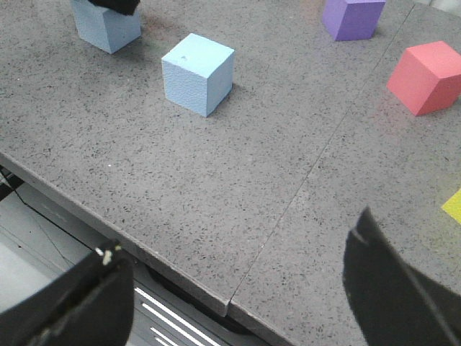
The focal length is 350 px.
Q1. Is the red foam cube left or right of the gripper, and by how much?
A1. 22.8 centimeters to the right

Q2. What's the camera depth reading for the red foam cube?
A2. 42.4 centimeters

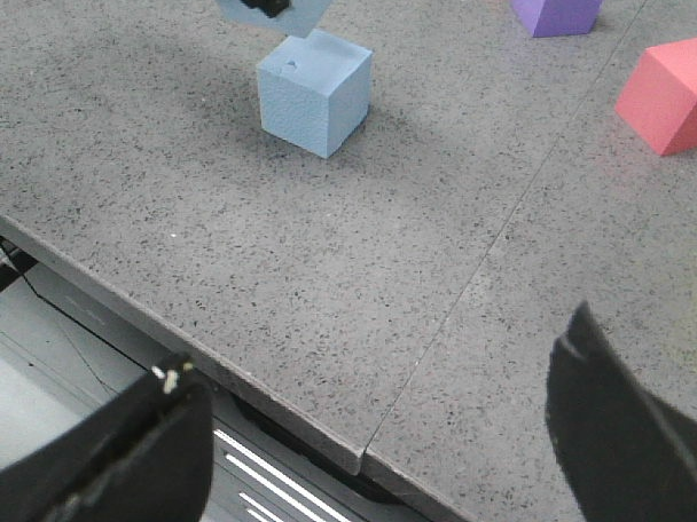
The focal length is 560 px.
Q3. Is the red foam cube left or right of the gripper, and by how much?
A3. 22.7 centimeters to the right

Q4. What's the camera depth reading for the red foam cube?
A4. 42.3 centimeters

